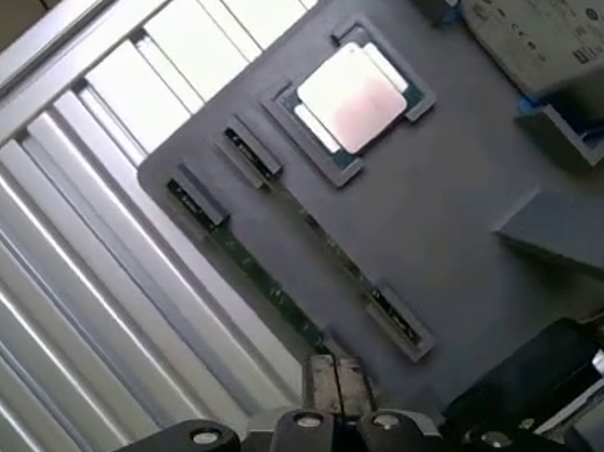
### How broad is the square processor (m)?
Around 0.044 m across.

